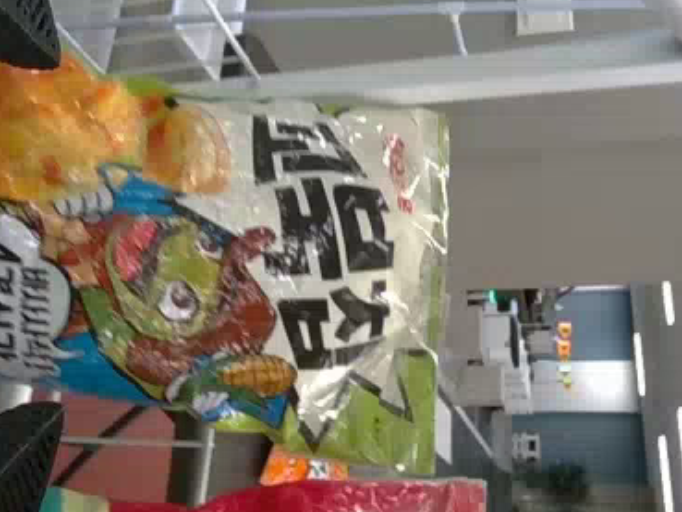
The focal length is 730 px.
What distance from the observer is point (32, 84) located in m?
0.256

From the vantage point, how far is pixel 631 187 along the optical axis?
1.531 metres

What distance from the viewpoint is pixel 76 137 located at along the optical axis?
0.255 meters

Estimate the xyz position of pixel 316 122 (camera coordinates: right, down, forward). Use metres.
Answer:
(-0.010, -0.057, 0.310)

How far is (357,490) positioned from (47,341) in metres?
0.112

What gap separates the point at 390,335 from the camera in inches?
11.29

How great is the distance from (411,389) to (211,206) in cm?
10.7

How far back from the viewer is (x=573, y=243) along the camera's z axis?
1727mm

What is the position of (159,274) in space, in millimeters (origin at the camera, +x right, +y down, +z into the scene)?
(-62, 6, 250)

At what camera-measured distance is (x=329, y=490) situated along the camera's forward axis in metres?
0.240

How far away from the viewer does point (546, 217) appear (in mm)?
1659

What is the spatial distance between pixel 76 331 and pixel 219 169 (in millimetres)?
78

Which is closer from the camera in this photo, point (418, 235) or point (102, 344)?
point (102, 344)

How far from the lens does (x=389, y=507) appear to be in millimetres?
236

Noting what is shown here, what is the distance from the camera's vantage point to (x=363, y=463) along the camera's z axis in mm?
271

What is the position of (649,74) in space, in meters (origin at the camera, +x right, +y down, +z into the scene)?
(0.131, -0.077, 0.306)

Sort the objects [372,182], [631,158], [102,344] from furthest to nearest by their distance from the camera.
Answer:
[631,158] > [372,182] > [102,344]

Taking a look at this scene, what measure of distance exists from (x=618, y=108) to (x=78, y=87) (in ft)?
4.401

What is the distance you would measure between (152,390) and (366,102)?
6.59 inches

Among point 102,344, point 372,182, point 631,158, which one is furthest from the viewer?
point 631,158

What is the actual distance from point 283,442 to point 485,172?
1362 mm

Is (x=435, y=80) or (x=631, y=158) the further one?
(x=631, y=158)

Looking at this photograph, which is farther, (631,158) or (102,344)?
(631,158)
